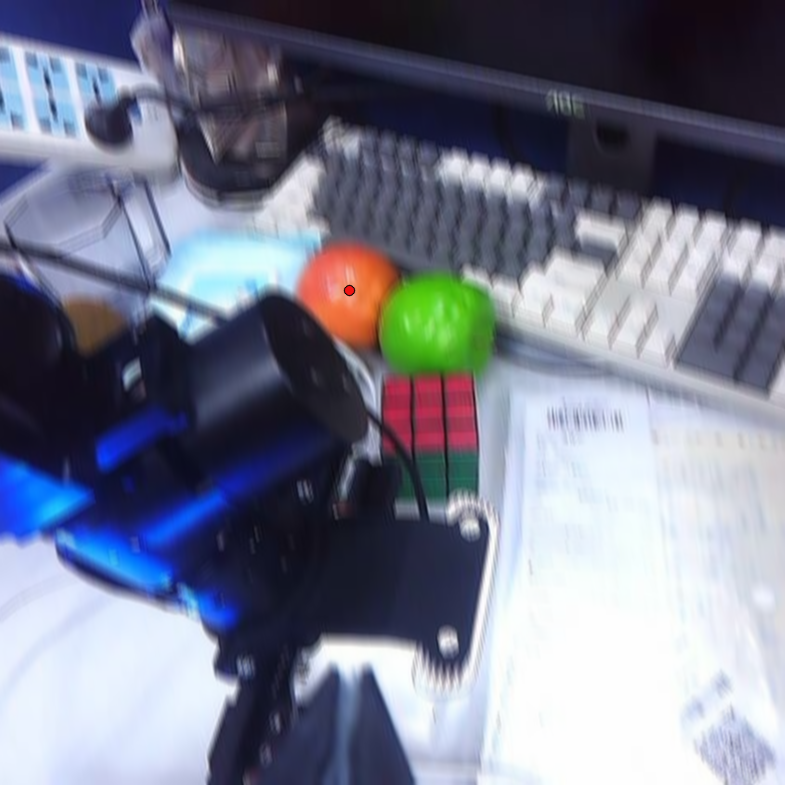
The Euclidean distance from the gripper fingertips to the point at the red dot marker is 43 centimeters.
